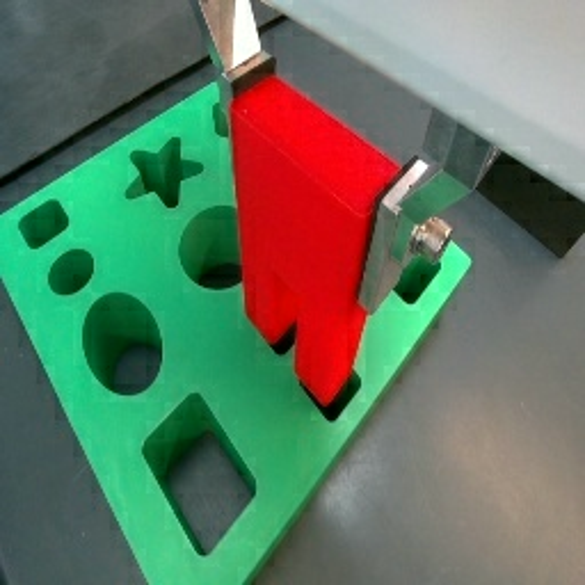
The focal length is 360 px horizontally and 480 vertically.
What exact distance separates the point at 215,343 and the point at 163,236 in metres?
0.072

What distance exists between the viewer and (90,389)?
0.190 meters

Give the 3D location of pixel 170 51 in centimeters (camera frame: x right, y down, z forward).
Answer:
(-12.3, -19.5, 37.9)

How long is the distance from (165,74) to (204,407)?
29.7cm

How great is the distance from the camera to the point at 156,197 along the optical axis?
0.821 ft

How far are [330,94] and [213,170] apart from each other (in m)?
0.193

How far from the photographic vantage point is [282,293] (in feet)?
0.600

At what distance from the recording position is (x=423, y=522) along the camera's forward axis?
0.219 metres

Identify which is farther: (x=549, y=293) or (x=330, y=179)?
(x=549, y=293)

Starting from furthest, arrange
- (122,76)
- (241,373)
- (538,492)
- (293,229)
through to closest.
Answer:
(122,76)
(538,492)
(241,373)
(293,229)

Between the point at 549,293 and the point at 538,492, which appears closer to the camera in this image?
the point at 538,492

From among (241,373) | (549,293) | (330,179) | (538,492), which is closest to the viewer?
(330,179)

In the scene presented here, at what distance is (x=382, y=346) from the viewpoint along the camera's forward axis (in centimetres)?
21.0

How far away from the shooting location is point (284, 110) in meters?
0.132

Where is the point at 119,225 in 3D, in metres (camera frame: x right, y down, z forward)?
(-0.111, -0.035, 0.239)

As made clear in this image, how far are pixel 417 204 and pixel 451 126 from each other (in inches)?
0.74

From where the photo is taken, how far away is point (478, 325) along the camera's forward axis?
0.279 meters

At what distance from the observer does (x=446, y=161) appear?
9.2 centimetres

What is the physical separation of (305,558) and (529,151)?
0.199m

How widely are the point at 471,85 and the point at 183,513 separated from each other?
8.57 inches

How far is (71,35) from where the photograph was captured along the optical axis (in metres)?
0.330

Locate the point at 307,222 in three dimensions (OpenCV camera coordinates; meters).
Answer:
(0.008, -0.020, 0.130)

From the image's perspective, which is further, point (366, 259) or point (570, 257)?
point (570, 257)
